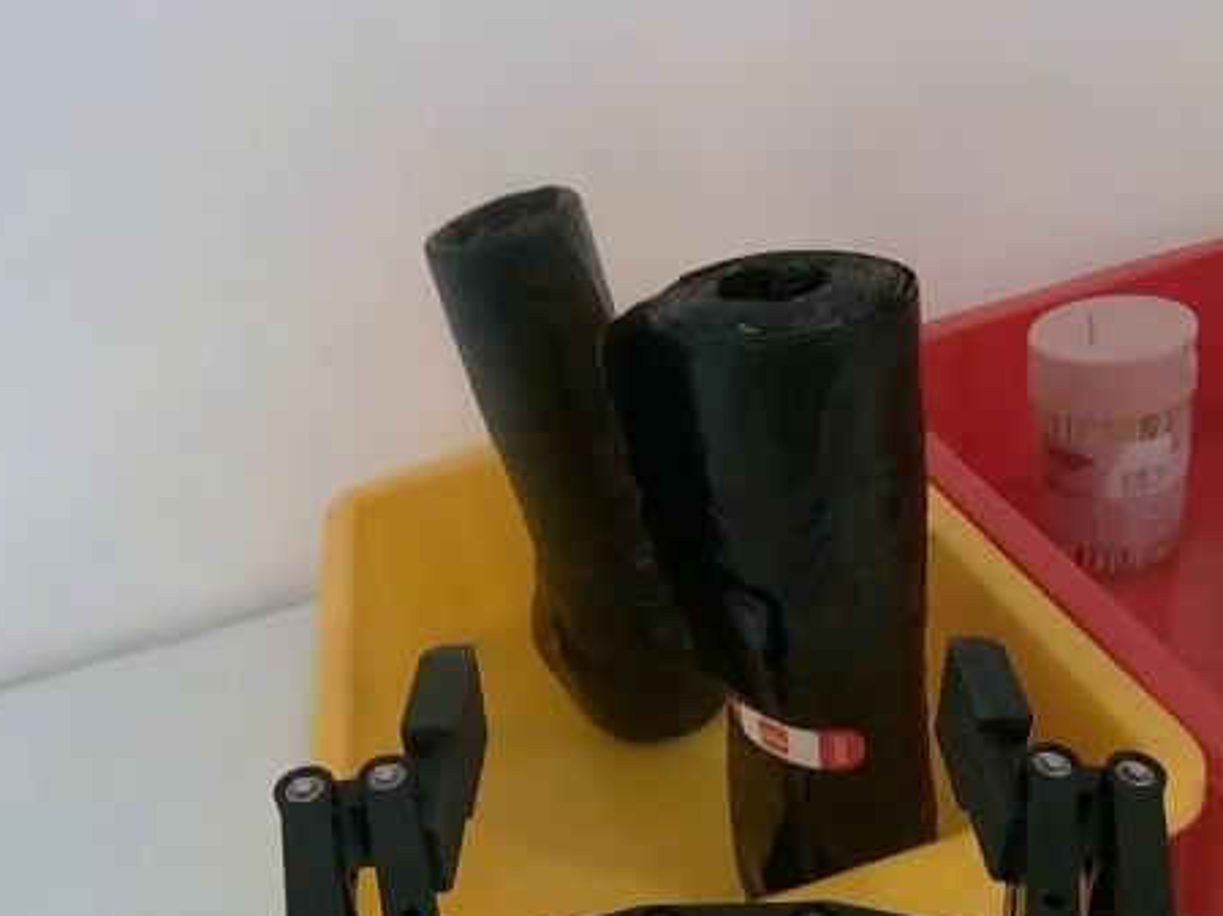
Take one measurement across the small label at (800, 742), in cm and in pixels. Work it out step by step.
Physical size ≈ 2.7 cm
Opposite edges: (739, 727), (863, 759)
Size in the image = sqrt((863 - 739)^2 + (759 - 727)^2) = 128 px
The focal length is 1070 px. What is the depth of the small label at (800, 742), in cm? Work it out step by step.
Distance = focal length * physical size / size in the image = 1070 * 2.7 / 128 = 22.6 cm
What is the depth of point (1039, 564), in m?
0.273
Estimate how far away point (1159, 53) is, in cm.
43.4
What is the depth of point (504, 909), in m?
0.312
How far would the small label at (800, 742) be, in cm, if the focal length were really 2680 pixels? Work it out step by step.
Distance = focal length * physical size / size in the image = 2680 * 2.7 / 128 = 56.5 cm
